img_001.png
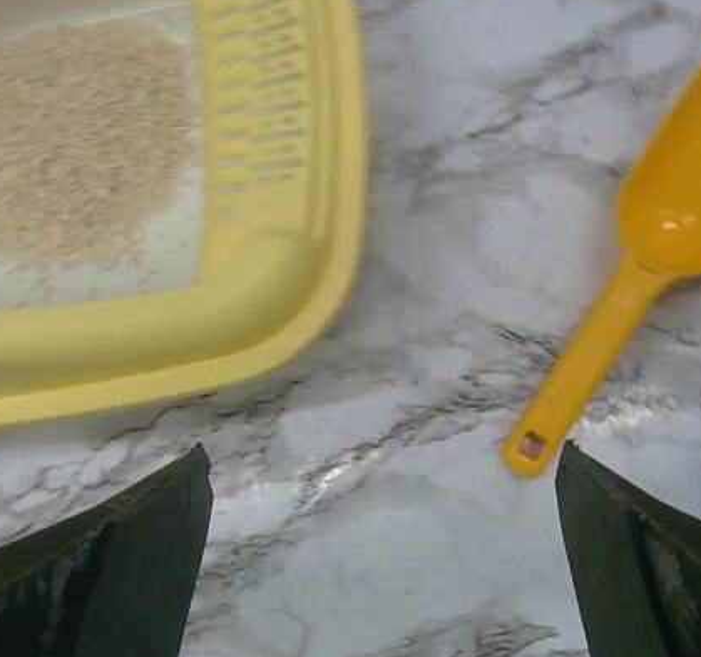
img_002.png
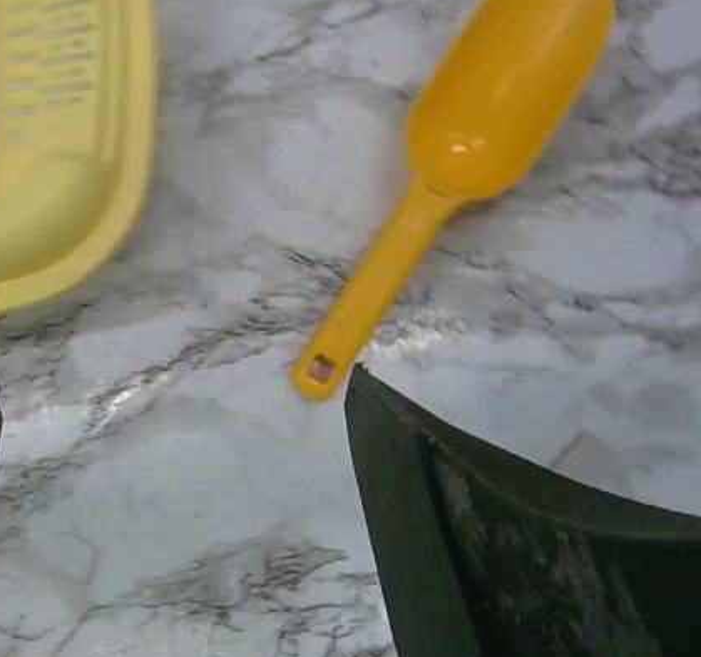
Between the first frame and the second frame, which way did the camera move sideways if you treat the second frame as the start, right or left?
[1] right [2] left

2

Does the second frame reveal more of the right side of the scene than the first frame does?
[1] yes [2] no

1

